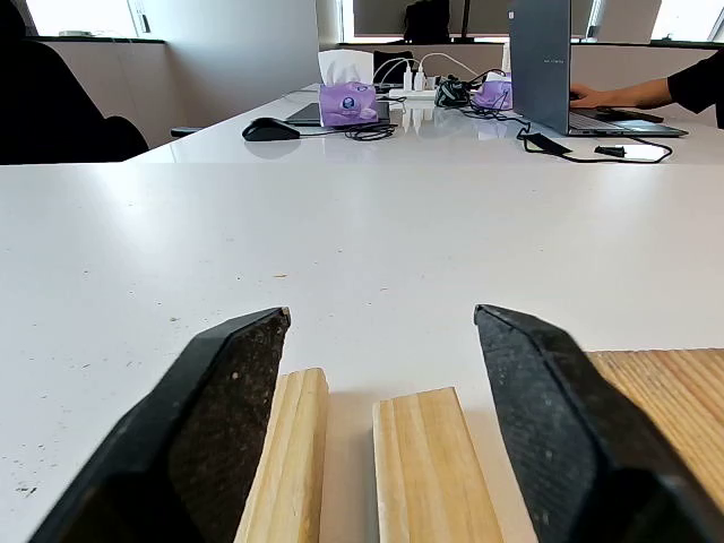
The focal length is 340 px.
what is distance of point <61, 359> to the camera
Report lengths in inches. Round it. 8 inches
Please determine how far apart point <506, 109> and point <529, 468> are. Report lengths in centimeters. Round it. 100 centimeters
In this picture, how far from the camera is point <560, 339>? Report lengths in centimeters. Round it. 7 centimeters
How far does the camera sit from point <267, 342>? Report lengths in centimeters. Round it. 9 centimeters
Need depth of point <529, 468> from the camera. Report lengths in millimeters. 68 millimeters
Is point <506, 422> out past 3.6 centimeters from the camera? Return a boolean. True
